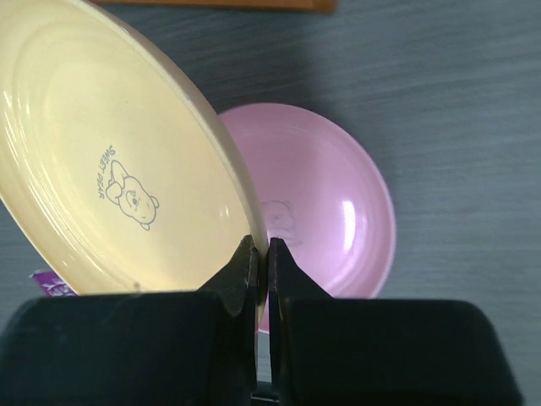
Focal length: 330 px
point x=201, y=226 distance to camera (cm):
16.7
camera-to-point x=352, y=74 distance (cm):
25.7
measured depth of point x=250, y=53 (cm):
27.5
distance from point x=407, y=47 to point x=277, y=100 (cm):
10.5
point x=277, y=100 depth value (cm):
27.8
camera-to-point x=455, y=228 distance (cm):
26.3
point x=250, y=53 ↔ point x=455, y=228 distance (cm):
22.0
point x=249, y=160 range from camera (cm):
28.0
